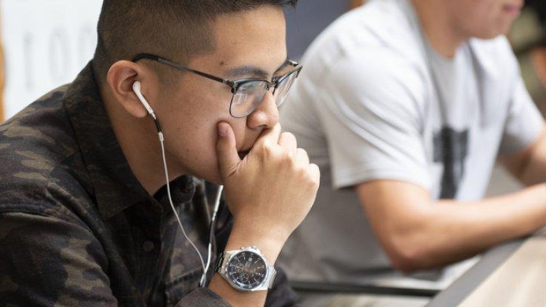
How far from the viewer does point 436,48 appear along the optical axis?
2.09 meters

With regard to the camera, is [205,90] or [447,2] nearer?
[205,90]

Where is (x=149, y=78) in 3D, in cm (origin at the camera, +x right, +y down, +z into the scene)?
(-14, -9, 114)

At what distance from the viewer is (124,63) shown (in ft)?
3.72

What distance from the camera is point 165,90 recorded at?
1.14 meters

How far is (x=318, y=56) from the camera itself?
6.40 feet

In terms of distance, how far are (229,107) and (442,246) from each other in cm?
75

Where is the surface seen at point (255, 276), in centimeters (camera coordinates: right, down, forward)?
(-2, 14, 111)

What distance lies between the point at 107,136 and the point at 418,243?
775 mm

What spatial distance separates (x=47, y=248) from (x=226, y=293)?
21 cm

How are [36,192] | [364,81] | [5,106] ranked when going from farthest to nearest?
[5,106] → [364,81] → [36,192]

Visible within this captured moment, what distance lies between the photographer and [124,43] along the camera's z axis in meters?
1.17

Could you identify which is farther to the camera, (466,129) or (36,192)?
(466,129)

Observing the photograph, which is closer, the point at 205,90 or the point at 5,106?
the point at 205,90

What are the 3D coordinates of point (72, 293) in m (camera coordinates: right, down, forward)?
(-0.21, 0.15, 1.02)

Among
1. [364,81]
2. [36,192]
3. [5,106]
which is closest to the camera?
[36,192]

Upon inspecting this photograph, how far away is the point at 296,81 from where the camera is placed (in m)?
2.02

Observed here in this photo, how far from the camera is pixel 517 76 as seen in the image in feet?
7.61

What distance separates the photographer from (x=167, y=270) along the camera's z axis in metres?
1.26

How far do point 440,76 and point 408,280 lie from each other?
434mm

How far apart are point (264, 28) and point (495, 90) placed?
1.18 metres

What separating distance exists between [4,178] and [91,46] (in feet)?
5.54

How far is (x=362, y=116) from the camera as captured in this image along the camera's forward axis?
1.84 meters
